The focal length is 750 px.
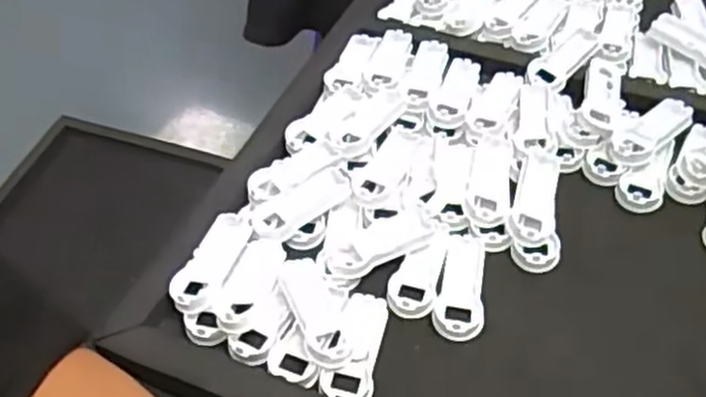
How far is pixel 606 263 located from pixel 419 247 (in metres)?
0.095

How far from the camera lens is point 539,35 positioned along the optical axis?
0.480 m

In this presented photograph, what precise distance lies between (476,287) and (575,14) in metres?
0.220

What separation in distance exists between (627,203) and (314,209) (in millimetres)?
166

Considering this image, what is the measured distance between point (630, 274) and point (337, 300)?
0.481 feet

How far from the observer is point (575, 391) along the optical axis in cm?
33.4

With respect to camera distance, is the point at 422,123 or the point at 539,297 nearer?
the point at 539,297

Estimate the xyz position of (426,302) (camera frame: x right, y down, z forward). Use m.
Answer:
(0.035, 0.049, 0.363)

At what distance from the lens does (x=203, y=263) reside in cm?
37.2

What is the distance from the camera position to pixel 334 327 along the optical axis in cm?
34.7

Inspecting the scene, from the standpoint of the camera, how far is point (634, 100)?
44.2 cm

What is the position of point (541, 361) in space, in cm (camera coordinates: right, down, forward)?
(8.5, 7.3, 34.6)

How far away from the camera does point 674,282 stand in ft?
1.235

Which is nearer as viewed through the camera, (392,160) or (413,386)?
(413,386)

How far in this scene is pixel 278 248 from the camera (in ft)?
1.242

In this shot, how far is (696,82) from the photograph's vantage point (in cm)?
46.9

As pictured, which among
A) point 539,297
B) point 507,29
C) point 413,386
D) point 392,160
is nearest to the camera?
point 413,386

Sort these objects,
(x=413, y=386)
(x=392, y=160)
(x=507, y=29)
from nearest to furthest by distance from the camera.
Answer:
1. (x=413, y=386)
2. (x=392, y=160)
3. (x=507, y=29)

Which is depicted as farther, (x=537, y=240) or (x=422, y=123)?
(x=422, y=123)

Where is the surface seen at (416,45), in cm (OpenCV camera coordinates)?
(4.1, -9.8, 48.2)

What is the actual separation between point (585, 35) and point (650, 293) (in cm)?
17.6

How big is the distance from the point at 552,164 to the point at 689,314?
10.1 cm

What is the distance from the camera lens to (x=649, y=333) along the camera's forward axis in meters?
0.356
